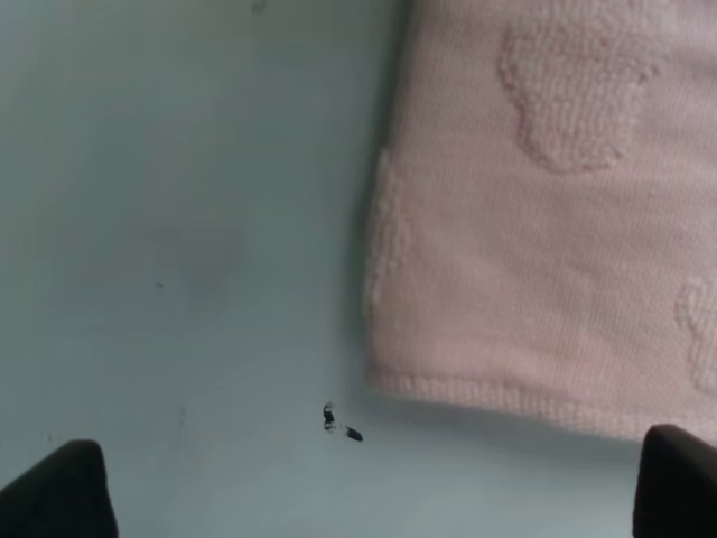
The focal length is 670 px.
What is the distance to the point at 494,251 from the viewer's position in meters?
0.156

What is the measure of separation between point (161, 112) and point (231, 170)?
0.020 m

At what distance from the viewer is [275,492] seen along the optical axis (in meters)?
0.177

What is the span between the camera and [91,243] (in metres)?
0.165

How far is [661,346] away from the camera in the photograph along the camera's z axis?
159 mm

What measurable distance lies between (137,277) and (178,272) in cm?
1.0

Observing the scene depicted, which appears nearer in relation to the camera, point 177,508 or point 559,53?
point 559,53

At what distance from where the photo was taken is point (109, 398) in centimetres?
17.4

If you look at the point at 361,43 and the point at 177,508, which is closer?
the point at 361,43

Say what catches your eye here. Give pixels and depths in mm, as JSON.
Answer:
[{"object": "pink towel", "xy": [549, 224], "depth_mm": 154}]

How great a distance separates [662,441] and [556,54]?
3.35 inches

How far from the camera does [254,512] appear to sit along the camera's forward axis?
179 mm

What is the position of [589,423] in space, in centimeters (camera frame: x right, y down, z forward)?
(5.5, 3.5, 15.9)

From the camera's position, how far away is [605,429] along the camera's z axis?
159 mm

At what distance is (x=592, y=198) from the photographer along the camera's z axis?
0.500ft

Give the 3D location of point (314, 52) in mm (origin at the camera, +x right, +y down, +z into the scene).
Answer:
(-9, -49, 151)

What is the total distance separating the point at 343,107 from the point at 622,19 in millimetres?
62
